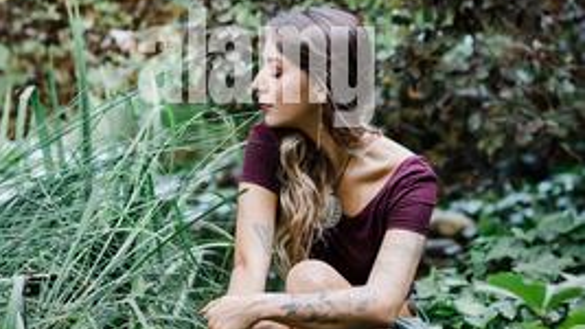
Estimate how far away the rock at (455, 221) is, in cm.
524.6
